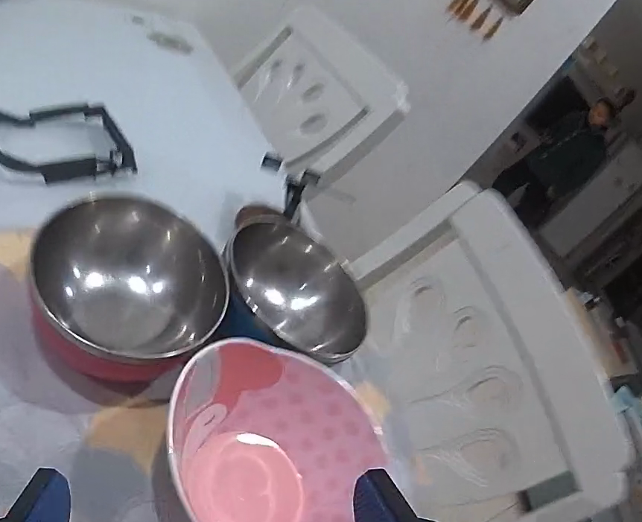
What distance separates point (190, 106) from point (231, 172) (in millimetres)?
141

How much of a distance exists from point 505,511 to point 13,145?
0.59 metres

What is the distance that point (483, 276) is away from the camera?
0.47 metres

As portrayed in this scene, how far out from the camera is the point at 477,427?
16.69 inches

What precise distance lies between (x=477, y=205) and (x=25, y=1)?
0.78 meters

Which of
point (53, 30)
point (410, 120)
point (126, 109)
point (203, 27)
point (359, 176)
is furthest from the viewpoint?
point (359, 176)

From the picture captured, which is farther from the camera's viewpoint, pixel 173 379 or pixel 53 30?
pixel 53 30

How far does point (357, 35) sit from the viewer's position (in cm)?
103.9

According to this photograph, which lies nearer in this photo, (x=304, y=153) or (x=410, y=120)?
(x=304, y=153)

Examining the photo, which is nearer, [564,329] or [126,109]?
[564,329]

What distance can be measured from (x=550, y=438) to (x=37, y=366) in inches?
16.91

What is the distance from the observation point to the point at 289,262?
0.35 m

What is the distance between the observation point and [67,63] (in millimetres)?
501

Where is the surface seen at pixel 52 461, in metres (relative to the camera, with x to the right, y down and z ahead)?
(-0.142, 0.105, 0.196)

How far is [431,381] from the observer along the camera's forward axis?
1.530 feet

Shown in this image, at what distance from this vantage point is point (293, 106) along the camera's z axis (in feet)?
2.37

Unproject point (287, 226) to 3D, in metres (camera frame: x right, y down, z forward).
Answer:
(-0.025, -0.026, 0.351)

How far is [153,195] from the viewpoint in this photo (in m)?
0.41

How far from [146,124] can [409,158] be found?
3.620 ft

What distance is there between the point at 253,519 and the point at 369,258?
355 millimetres

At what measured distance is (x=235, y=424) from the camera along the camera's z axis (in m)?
0.27

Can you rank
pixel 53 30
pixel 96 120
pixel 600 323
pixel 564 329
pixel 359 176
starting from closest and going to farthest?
pixel 564 329, pixel 96 120, pixel 53 30, pixel 359 176, pixel 600 323

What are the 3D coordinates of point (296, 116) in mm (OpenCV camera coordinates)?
(-29, -231, 709)
